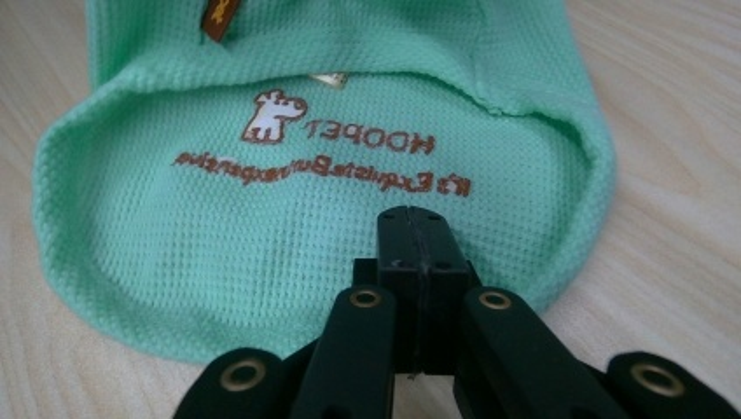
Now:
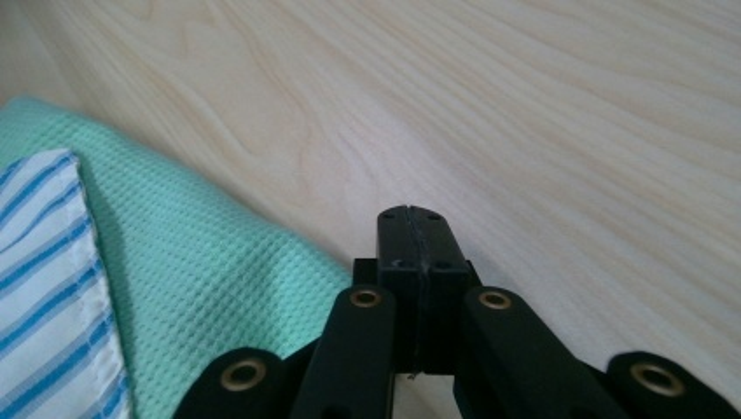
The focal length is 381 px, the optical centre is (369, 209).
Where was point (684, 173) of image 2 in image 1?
out of view
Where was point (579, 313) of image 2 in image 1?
[722, 113]
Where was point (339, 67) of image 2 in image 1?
out of view
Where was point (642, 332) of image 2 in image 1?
out of view
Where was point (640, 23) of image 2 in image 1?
out of view
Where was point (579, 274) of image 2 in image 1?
[718, 85]
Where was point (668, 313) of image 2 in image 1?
out of view
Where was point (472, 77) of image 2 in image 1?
out of view
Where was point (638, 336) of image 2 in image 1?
out of view
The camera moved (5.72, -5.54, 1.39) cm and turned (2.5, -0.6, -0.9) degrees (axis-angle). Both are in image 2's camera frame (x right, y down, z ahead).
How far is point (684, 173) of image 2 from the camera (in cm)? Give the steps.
In image 1: out of view, so can't triangulate
Estimated depth ≈ 12.8 cm
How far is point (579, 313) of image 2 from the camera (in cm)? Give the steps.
In image 1: (722, 113)
Lens distortion: small
Without the rotation = (722, 113) rotated by (-2.5, 0.6, 0.9) degrees = (727, 135)
Shift in y = 135 - 313 = -178 px
Pixels from centre = 135 - 209 = -74 px
Depth = (focal length * move down - pixels from centre * move ahead) / shift = (381 * (-5.54) - (-74) * 1.39) / (-178) = (-2110.74 - (-102.86)) / (-178) = -2007.88 / (-178) = 11.3 cm
